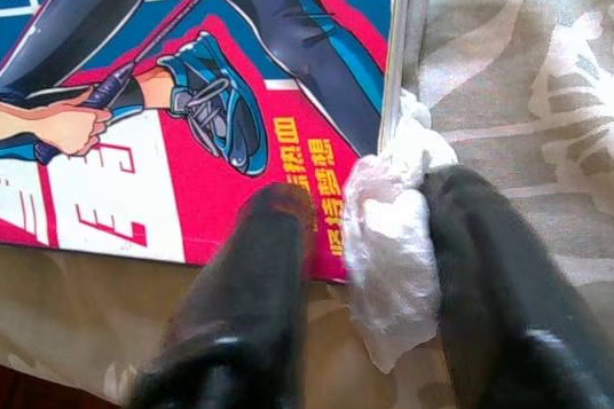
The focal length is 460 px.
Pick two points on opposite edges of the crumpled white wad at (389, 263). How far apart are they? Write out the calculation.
Real size ≈ 6.7 cm
Endpoints: (377, 367), (410, 93)
Apparent size = sqrt((410 - 377)^2 + (367 - 93)^2) = 276 px
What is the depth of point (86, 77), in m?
0.13
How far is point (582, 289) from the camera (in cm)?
10.7
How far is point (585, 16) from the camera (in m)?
0.10
